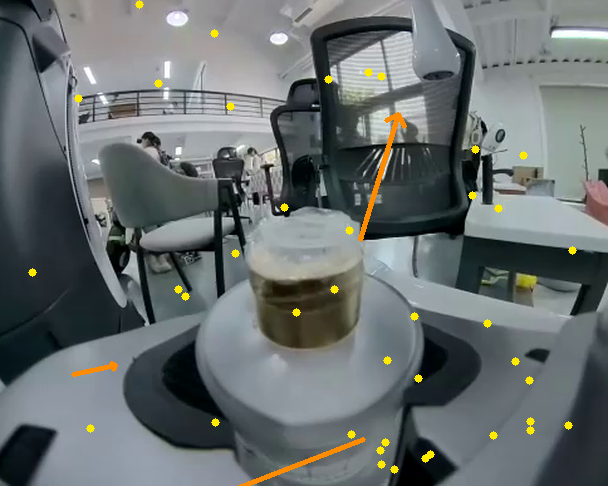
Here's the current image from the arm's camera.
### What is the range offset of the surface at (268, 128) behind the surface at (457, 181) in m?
The surface at (268, 128) is more remote from the camera than the surface at (457, 181) by 4.94 m.

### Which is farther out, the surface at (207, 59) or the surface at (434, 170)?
Of the surface at (207, 59) and the surface at (434, 170), the more distant from the viewpoint is the surface at (207, 59).

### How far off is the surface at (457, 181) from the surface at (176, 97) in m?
The surface at (176, 97) and the surface at (457, 181) sit about 6.10 m from each other.

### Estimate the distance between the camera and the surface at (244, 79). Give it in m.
The camera's distance to the surface at (244, 79) comes out to 4.48 m.

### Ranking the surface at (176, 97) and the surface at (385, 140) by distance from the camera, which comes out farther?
Comparing how far the surface at (176, 97) and the surface at (385, 140) are from the camera, the farther is the surface at (176, 97).

